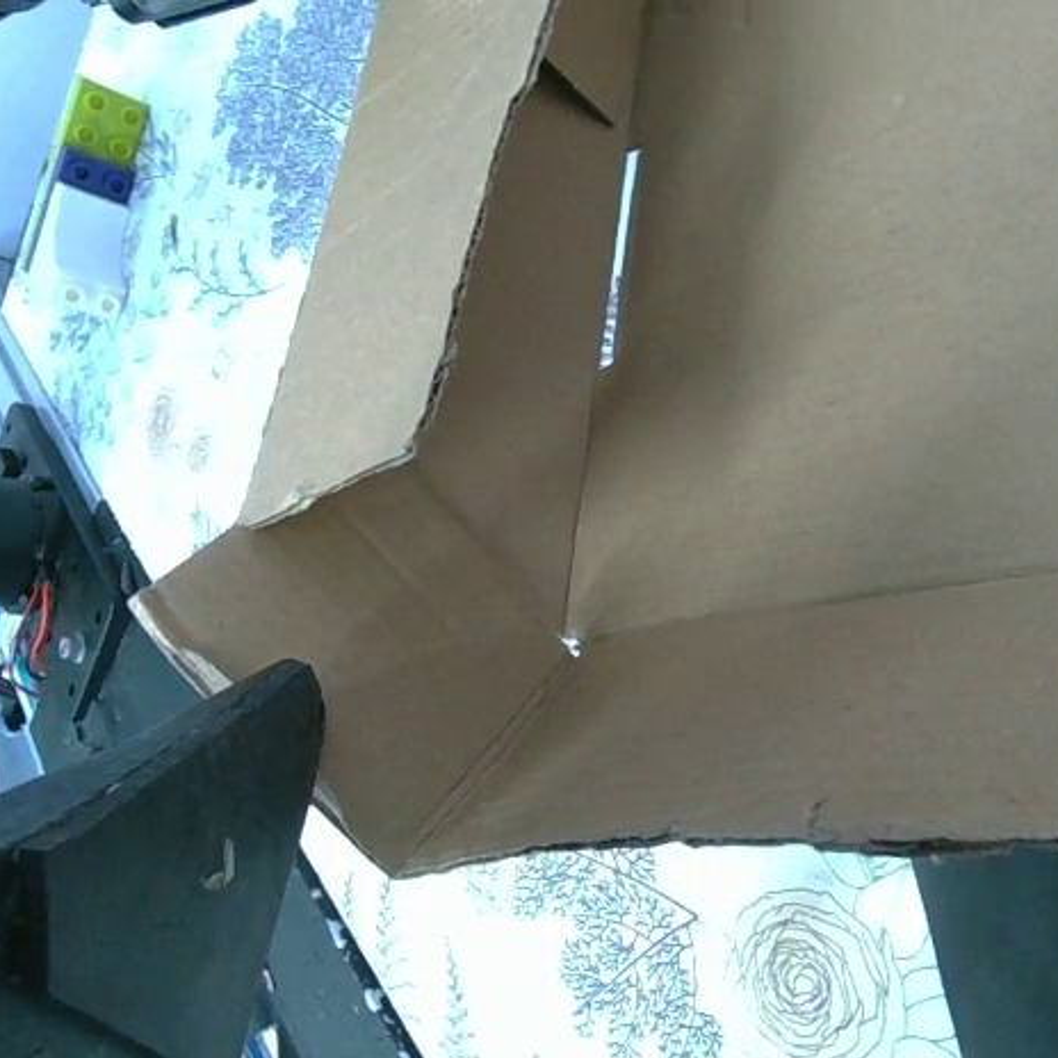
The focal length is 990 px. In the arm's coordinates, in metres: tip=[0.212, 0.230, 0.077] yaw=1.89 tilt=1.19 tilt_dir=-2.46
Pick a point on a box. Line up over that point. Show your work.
Box: at (1020, 534)
Spot straight below the gripper: (806, 690)
Offset right in the picture ≈ 0.043 m
Offset up in the picture ≈ 0.026 m
Picture right, in the arm's axes = (cos(yaw), sin(yaw)) = (cos(1.89), sin(1.89)) = (-0.314, 0.949)
Picture up, in the arm's axes = (-sin(yaw), cos(yaw)) = (-0.949, -0.314)
Move = offset right · picture right + offset up · picture up = 0.043 · (-0.314, 0.949) + 0.026 · (-0.949, -0.314) = (-0.038, 0.033) m
New position = tip + move = (0.212, 0.230) + (-0.038, 0.033) = (0.174, 0.263) m
Distance to move = √((-0.038)² + 0.033²) = 0.050 m
Lined up before moving (within 0.02 m)? 0.050 ≥ 0.02, so no
